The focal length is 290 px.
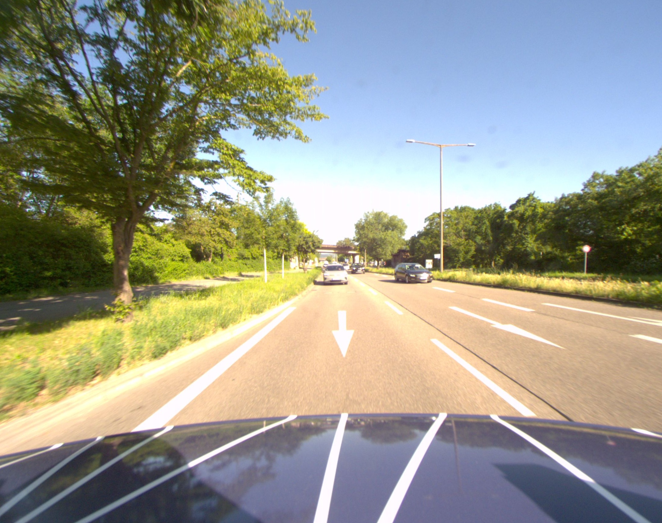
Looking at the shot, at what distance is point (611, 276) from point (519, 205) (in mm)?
18561

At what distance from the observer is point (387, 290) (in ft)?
67.5

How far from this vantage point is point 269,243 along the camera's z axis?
68.0 feet

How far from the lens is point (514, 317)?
31.6 ft

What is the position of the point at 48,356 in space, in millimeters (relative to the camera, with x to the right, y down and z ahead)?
(-4898, 1664, 5282)

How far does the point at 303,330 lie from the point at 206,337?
246 cm

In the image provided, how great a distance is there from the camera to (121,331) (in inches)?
271

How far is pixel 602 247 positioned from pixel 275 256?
4597 centimetres

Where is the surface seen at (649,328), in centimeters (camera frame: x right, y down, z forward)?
(870, 182, 748)

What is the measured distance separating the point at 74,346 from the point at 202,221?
27032mm

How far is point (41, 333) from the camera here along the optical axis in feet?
22.7

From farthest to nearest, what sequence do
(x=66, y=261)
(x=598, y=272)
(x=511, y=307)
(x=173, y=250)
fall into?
1. (x=598, y=272)
2. (x=173, y=250)
3. (x=66, y=261)
4. (x=511, y=307)

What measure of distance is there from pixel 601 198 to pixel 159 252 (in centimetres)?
4007

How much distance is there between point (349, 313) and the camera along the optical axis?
1148 centimetres

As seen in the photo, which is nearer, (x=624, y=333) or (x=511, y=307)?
(x=624, y=333)

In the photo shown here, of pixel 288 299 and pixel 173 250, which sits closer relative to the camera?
pixel 288 299

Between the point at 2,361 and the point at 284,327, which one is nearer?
the point at 2,361

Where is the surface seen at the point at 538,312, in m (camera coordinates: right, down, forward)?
(7.56, 1.88, 10.17)

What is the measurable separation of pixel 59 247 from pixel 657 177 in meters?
43.4

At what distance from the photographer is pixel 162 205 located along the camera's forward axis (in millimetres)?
8123

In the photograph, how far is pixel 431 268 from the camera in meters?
65.0

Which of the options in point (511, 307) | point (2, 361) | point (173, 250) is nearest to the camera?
point (2, 361)

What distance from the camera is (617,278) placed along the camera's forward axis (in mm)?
27792
